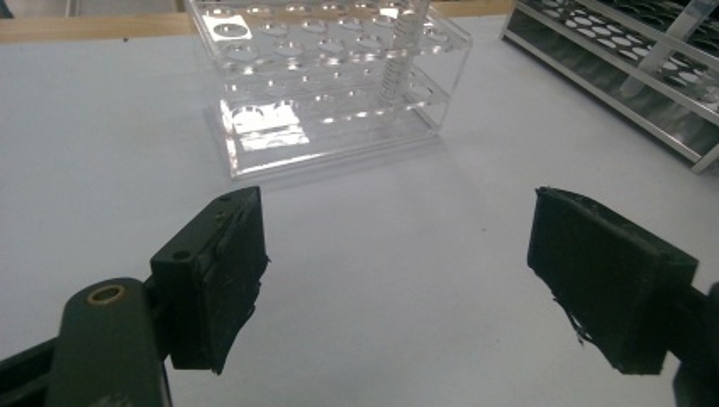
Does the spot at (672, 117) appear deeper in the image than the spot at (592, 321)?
Yes.
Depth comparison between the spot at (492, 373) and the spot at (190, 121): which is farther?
The spot at (190, 121).
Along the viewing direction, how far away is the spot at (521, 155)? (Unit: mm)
275mm.
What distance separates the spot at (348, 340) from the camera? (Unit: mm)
162mm.
